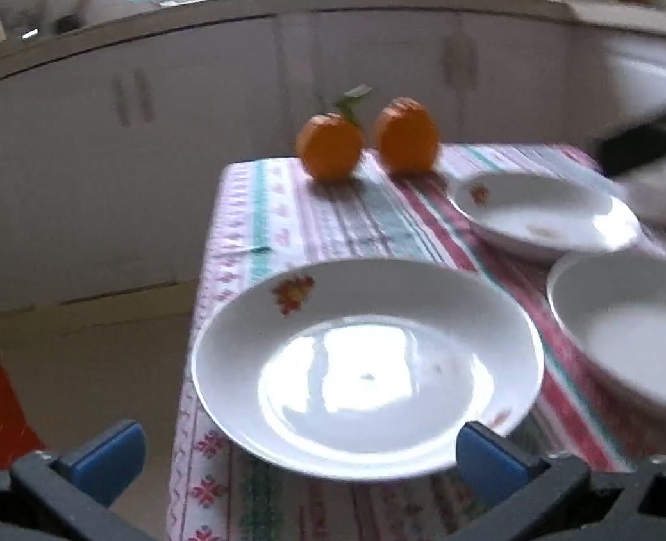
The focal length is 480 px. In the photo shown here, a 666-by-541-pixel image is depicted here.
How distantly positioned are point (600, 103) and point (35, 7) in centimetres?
177.1

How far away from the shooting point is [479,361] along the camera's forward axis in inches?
10.13

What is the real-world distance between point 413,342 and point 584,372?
0.109 meters

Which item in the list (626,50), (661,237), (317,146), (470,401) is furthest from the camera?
(626,50)

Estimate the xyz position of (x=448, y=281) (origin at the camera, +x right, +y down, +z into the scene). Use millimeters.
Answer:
(73, 6, 296)

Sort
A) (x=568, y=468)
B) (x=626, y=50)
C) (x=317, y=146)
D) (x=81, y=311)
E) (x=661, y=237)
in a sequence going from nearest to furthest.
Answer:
(x=568, y=468)
(x=661, y=237)
(x=317, y=146)
(x=626, y=50)
(x=81, y=311)

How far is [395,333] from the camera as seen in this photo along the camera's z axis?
29.1 cm

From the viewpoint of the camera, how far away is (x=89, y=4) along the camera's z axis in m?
1.271

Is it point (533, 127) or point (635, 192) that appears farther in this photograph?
point (533, 127)

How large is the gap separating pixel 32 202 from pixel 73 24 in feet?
2.189

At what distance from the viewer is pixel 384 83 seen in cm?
115.3

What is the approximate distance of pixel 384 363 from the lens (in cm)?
26.9

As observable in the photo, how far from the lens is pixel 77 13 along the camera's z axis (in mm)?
1272

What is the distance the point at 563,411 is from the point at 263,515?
16.2 centimetres

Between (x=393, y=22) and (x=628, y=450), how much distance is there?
113.4 cm

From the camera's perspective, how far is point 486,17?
3.617 feet

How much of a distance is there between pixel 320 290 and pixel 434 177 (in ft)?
1.015

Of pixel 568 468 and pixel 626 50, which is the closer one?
pixel 568 468

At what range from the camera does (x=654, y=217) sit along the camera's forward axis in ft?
1.394

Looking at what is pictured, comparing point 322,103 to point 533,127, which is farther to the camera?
point 533,127

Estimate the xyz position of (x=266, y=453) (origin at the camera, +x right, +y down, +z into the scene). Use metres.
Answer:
(-0.026, 0.073, 0.180)

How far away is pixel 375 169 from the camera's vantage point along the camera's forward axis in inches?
23.79

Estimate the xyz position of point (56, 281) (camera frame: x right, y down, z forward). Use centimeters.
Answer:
(-79.1, 1.7, 121.0)
